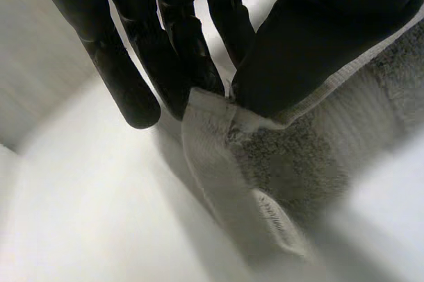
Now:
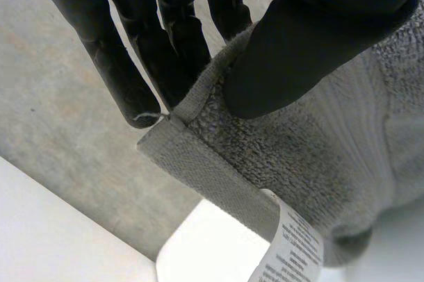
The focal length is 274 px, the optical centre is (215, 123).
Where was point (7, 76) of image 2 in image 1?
out of view
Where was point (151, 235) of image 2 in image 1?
[18, 125]
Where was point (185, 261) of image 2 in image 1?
[51, 152]
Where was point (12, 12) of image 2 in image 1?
out of view
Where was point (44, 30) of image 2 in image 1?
out of view
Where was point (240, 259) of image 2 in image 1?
[108, 143]
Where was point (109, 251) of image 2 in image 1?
out of view
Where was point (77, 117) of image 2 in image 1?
out of view
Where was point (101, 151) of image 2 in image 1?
out of view
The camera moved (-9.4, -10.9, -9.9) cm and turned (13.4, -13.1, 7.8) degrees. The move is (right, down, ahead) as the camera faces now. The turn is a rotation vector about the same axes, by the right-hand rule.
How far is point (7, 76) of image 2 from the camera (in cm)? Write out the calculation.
Match in image 1: out of view, so can't triangulate
Estimated depth ≈ 60.5 cm
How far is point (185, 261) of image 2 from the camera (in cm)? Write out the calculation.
Match in image 1: (51, 152)
Lens distortion: small
With the camera's turn undone = (51, 152) rotated by (-13.4, 13.1, -7.8) degrees = (129, 231)
Disparity in x = 129 − 185 = -56 px
Pixels from centre = 129 − 215 = -86 px
Depth = (focal length × move right − pixels from centre × move ahead) ÷ disparity = (274 × (-9.4) − (-86) × (-9.9)) ÷ (-56) = (-2575.6 − 851.4) ÷ (-56) = -3427 ÷ (-56) = 61.2 cm
